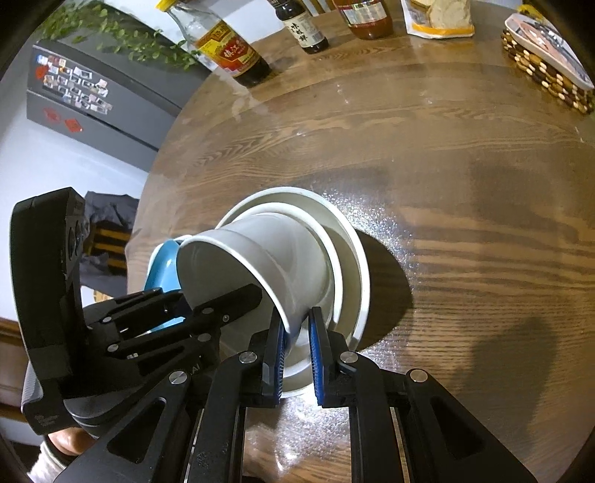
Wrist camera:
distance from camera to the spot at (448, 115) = 15.1 cm
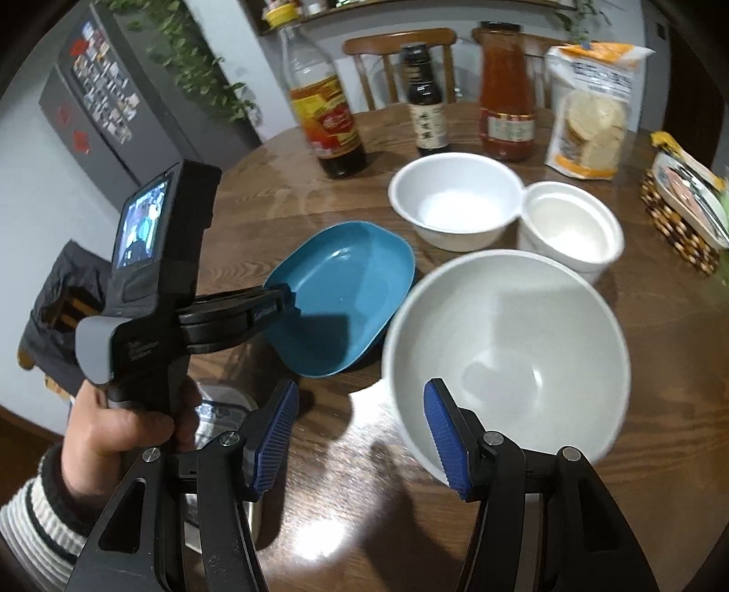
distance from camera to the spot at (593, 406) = 11.4 cm
